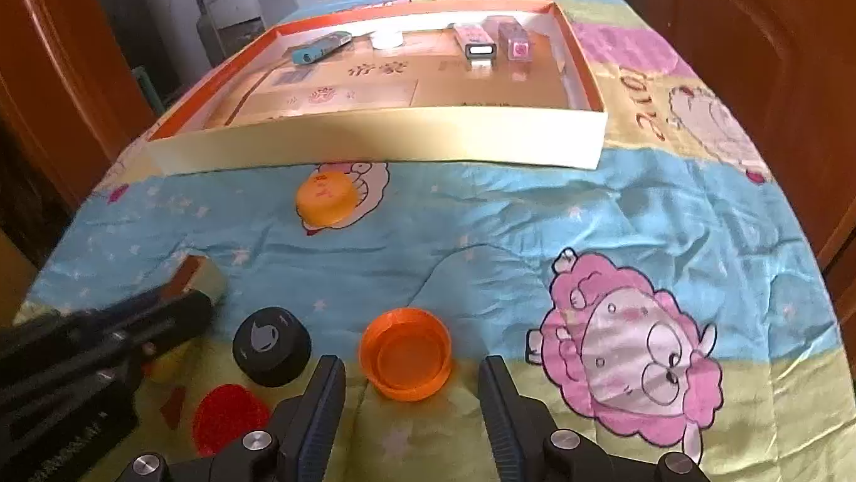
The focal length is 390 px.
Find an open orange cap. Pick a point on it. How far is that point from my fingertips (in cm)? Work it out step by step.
Where the fingertips would meet: at (418, 372), depth ≈ 12.9 cm
Open orange cap: at (405, 352), depth ≈ 12.9 cm
Ahead = object depth − fingertip depth = 12.9 − 12.9 = 0.0 cm
Right of the fingertips ≈ -0.4 cm
Down from the fingertips ≈ -0.7 cm
Distance = √(ahead² + right² + down²) = √(0.0² + (-0.4)² + (-0.7)²) = 0.8 cm
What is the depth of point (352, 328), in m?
0.14
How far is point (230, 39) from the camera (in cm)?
166.5
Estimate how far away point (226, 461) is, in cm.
6.7
